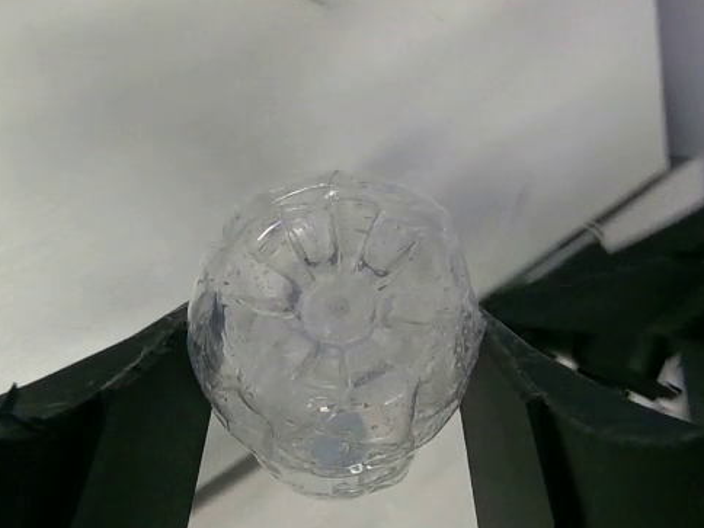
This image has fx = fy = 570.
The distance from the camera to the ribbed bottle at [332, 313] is 0.124 m.
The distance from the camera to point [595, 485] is 0.060 m.
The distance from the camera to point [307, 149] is 0.399 m.
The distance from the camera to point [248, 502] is 0.445 m.
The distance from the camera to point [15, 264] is 0.322 m.
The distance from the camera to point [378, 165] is 0.434 m.
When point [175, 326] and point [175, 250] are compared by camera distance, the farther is point [175, 250].
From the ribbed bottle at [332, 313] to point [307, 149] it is 0.291 m.
